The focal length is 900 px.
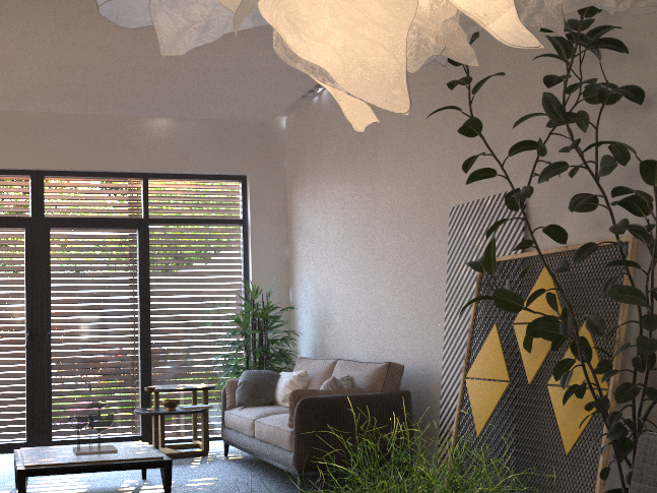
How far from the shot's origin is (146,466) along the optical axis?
240 inches

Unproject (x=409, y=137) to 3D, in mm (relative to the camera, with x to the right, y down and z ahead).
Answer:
(636, -856, 7202)

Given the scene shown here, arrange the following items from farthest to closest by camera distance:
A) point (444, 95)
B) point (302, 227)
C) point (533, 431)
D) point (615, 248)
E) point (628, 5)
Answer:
point (302, 227) > point (444, 95) > point (533, 431) > point (615, 248) > point (628, 5)

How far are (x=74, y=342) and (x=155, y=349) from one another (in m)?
0.87

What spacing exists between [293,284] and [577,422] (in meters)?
5.41

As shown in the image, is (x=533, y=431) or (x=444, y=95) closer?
(x=533, y=431)

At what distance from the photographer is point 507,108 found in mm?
5886

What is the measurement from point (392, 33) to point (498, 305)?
370 cm

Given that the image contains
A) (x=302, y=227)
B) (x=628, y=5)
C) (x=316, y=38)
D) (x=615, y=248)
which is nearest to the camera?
(x=316, y=38)

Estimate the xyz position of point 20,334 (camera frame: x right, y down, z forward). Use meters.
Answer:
(-3.19, 0.92, 9.09)

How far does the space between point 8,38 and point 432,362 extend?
4.02 meters

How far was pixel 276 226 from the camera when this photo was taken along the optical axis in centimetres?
1001

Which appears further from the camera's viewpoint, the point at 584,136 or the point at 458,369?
the point at 458,369

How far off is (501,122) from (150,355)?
5.03m

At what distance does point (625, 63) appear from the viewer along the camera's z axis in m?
4.84

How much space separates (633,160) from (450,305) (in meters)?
1.97

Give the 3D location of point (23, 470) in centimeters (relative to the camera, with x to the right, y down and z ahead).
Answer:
(-202, 148, 580)

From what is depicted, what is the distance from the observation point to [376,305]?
779cm

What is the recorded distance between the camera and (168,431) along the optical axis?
375 inches

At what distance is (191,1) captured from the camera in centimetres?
155

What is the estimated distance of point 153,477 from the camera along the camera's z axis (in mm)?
7210

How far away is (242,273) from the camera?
999cm

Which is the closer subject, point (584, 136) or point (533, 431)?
point (584, 136)
